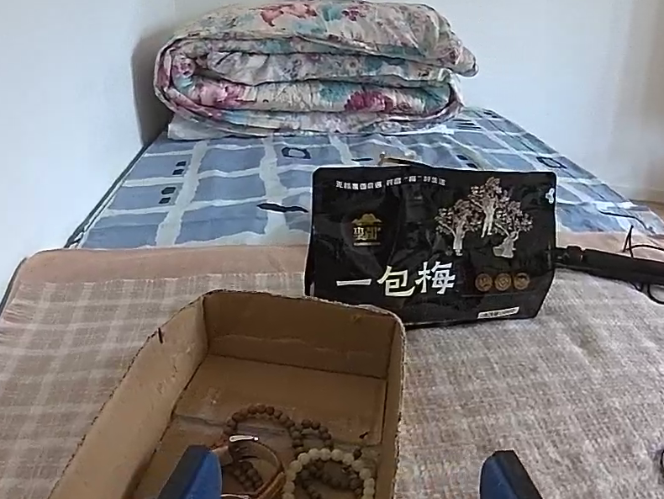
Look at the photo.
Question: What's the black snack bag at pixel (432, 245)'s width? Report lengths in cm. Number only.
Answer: 14.3

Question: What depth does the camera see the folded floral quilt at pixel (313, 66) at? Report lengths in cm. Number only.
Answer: 107.7

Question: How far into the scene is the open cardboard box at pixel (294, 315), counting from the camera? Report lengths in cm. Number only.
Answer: 41.0

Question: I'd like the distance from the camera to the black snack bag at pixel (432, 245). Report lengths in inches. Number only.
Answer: 18.1

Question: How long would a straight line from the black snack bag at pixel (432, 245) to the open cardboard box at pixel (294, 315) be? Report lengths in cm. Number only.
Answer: 14.3

